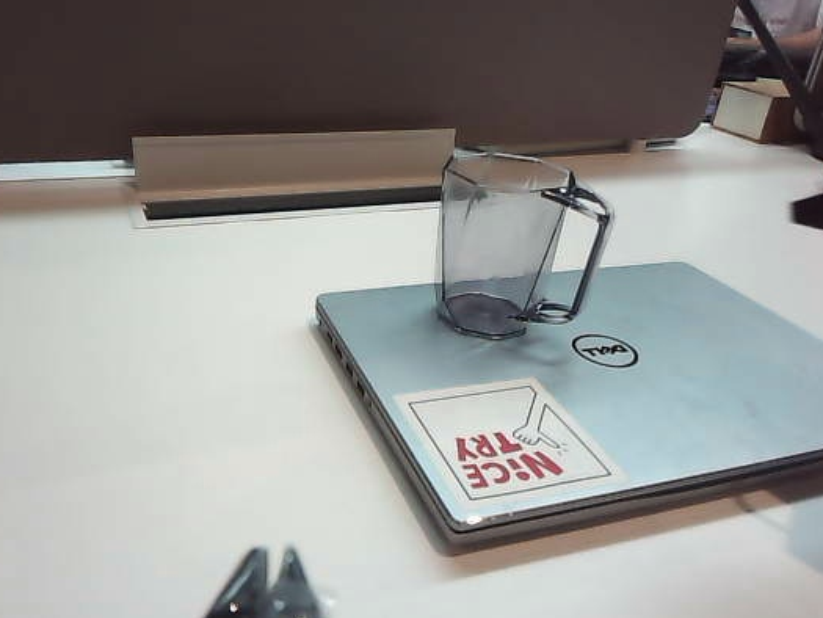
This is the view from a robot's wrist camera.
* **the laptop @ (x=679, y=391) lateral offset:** right: 0.206 m
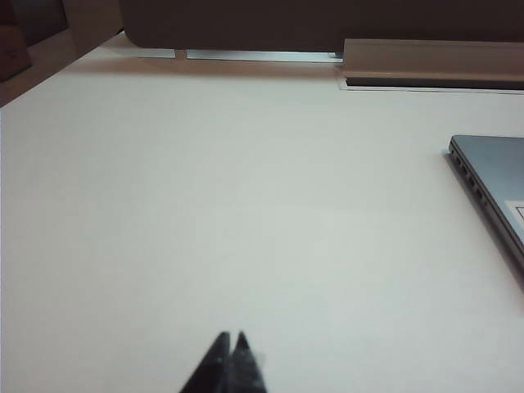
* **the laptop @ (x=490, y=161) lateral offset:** right: 0.236 m
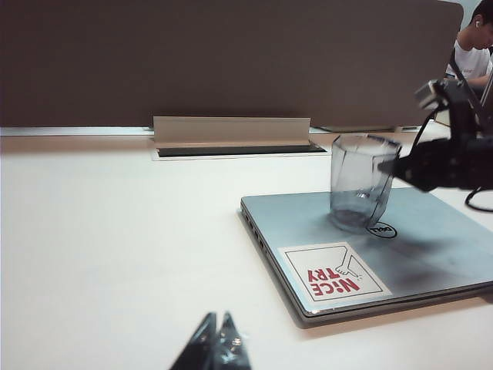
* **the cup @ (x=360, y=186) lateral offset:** right: 0.140 m
